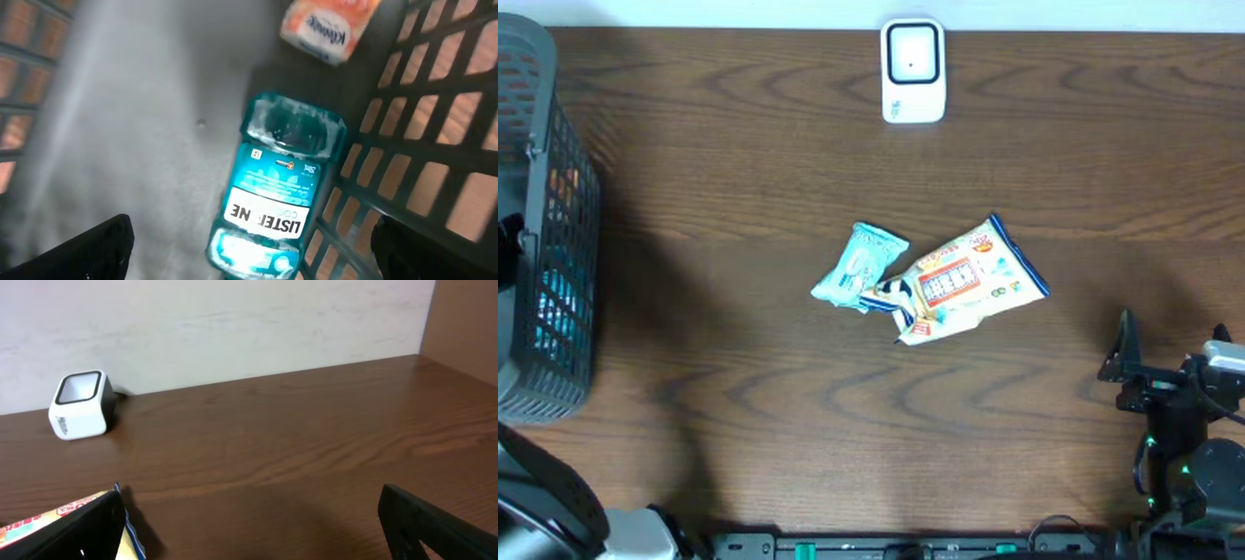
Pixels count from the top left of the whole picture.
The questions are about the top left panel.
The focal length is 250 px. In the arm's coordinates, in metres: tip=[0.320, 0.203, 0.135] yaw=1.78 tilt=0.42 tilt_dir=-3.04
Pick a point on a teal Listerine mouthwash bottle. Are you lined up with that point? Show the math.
Teal Listerine mouthwash bottle: pixel (278, 186)
Going straight down, the gripper lands at: (244, 182)
Error right in the image ≈ 0.025 m
Error up in the image ≈ -0.003 m
Image right, in the arm's axes = (cos(yaw), sin(yaw)) = (cos(1.78), sin(1.78)) = (-0.208, 0.978)
Image up, in the arm's axes = (-sin(yaw), cos(yaw)) = (-0.978, -0.208)
Move = error right · image right + error up · image up = 0.025 · (-0.208, 0.978) + (-0.003) · (-0.978, -0.208) = (-0.002, 0.025) m
Target = tip + move = (0.320, 0.203) + (-0.002, 0.025) = (0.318, 0.228) m
Distance to move = √((-0.002)² + 0.025²) = 0.025 m
Lined up (within 0.02 m)? 0.025 ≥ 0.02, so no
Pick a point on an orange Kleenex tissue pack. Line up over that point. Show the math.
Orange Kleenex tissue pack: pixel (331, 22)
Going straight down, the gripper lands at: (244, 182)
Error right in the image ≈ 0.065 m
Error up in the image ≈ 0.119 m
Image right, in the arm's axes = (cos(yaw), sin(yaw)) = (cos(1.78), sin(1.78)) = (-0.208, 0.978)
Image up, in the arm's axes = (-sin(yaw), cos(yaw)) = (-0.978, -0.208)
Move = error right · image right + error up · image up = 0.065 · (-0.208, 0.978) + 0.119 · (-0.978, -0.208) = (-0.130, 0.039) m
Target = tip + move = (0.320, 0.203) + (-0.130, 0.039) = (0.190, 0.242) m
Distance to move = √((-0.130)² + 0.039²) = 0.136 m
Lined up to begin with (within 0.02 m)? 0.136 ≥ 0.02, so no
